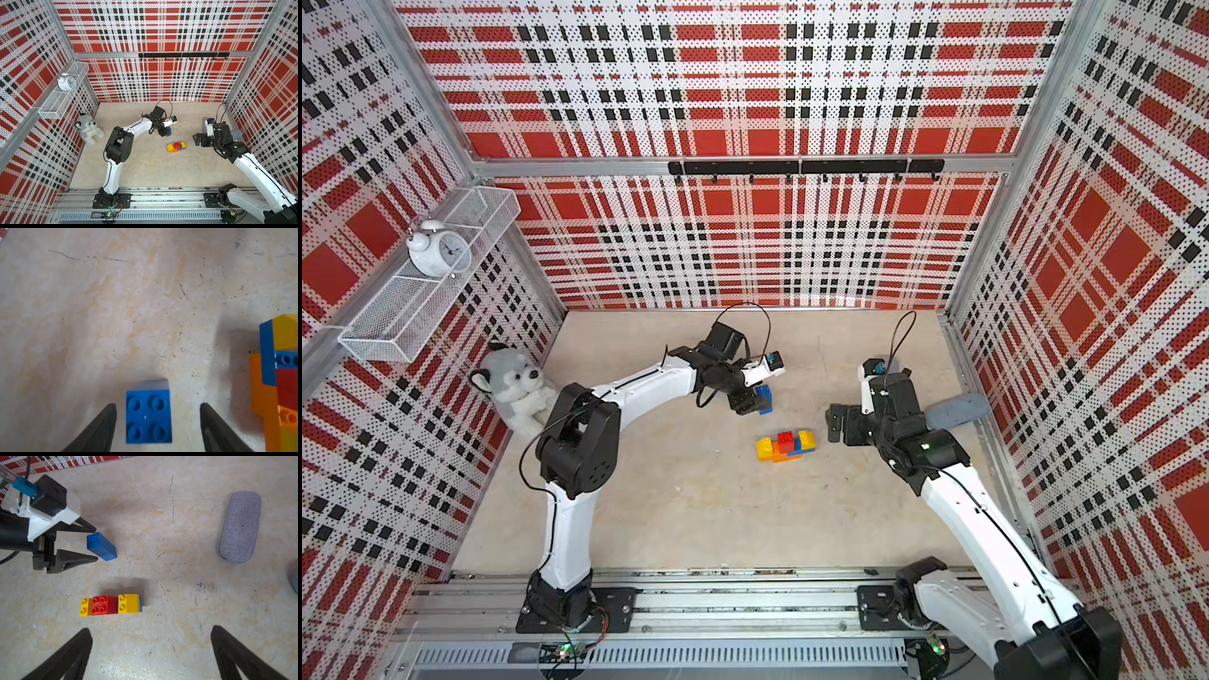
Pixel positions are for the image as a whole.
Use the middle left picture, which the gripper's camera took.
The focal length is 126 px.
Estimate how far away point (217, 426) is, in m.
0.070
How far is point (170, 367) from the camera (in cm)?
16.4
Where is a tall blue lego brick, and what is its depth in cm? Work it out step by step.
Pixel: (149, 417)
Edges: (125, 412), (170, 411)
Apparent size = √((170 − 125)² + (412 − 411)²) = 45 px
Real size ≈ 3.0 cm
Depth = focal length × real size ÷ apparent size = 126 × 3.0 ÷ 45 = 8.4 cm
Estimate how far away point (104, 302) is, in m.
0.189
